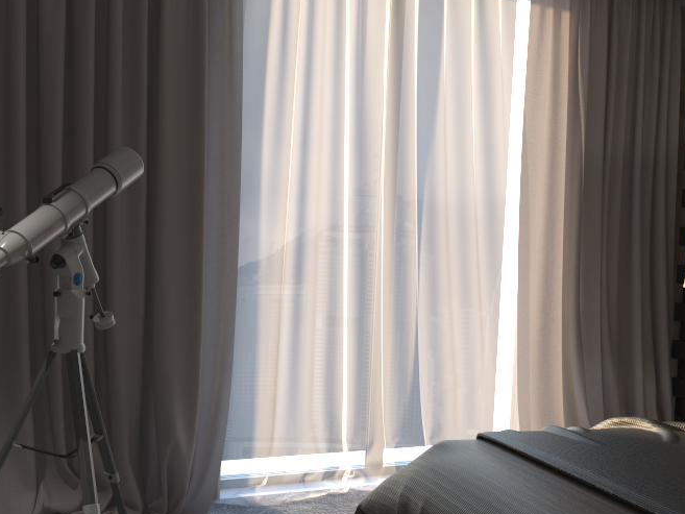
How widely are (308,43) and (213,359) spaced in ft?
4.61

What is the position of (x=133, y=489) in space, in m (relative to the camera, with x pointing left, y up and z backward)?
(0.78, -0.88, -3.46)

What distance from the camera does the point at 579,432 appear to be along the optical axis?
2.57m

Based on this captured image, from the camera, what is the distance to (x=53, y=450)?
11.4ft

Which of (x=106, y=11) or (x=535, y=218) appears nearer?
(x=106, y=11)

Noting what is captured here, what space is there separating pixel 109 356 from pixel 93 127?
854 mm

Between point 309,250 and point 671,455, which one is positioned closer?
point 671,455

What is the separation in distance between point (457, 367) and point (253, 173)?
137cm

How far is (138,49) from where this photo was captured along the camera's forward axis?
3590mm

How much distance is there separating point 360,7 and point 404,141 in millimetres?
609

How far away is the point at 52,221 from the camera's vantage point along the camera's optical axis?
9.16ft

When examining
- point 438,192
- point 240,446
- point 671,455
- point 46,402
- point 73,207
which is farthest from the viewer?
point 438,192

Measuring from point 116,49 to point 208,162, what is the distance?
55 centimetres

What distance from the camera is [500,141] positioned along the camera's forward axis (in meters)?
4.40

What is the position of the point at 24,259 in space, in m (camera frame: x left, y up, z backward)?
(0.92, -0.01, -2.71)

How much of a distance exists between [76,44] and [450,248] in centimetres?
187

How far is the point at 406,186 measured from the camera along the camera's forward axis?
417 centimetres

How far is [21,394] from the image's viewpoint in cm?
337

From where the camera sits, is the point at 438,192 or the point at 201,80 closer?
the point at 201,80

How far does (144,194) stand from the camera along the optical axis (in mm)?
3581

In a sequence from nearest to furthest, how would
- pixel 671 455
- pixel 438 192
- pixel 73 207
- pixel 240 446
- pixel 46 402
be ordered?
pixel 671 455, pixel 73 207, pixel 46 402, pixel 240 446, pixel 438 192

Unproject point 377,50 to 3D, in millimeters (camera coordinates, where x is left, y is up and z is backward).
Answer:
(-160, 904, -4074)

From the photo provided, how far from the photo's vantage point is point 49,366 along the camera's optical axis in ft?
9.58
